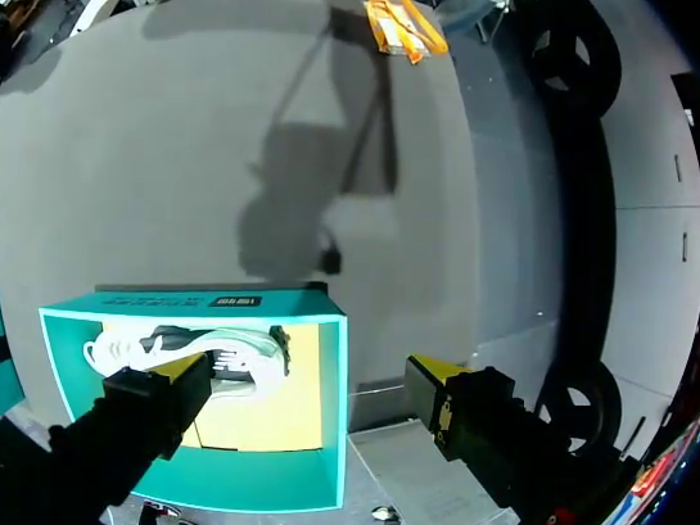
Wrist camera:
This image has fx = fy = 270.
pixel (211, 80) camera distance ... 31.4 centimetres.
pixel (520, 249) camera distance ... 144.5 centimetres.
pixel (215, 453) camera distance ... 33.2 centimetres.
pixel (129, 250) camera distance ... 30.4 centimetres.
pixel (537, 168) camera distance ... 145.9 centimetres.
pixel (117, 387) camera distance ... 5.6 centimetres.
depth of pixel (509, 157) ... 138.8 centimetres.
